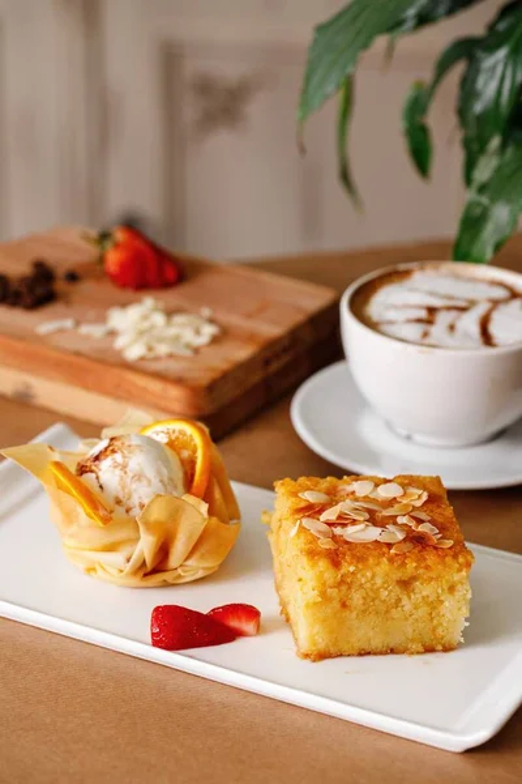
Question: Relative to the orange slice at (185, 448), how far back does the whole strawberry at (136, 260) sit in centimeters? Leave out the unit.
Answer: 22.3

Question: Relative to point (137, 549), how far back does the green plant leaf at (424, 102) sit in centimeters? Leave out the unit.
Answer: 28.9

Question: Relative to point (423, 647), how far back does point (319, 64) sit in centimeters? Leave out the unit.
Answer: 21.8

